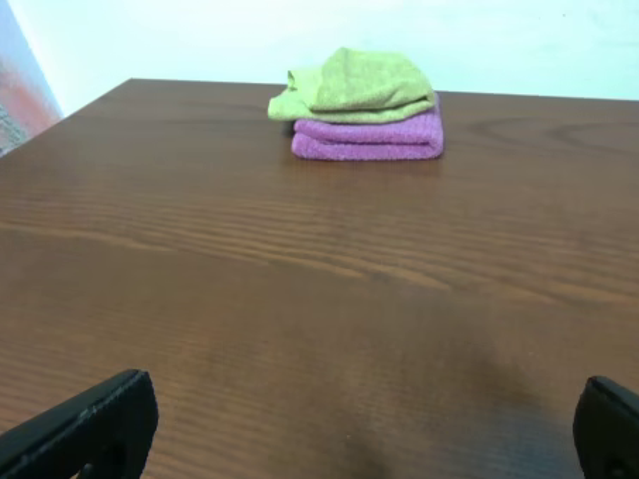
which one is more distant pixel (88, 431) or pixel (430, 321)
Reply in plain English.

Probably pixel (430, 321).

Can you tell how far pixel (437, 248) is from the camera? Answer in mm. Reply in plain English.

Estimated at 346 mm.

Which is nearest the camera out of pixel (515, 213) and pixel (50, 102)? Reply in plain English.

I'd say pixel (515, 213).

How far is pixel (50, 102) located from pixel (430, 321)? Answer in mm. Reply in plain English.

About 803 mm.

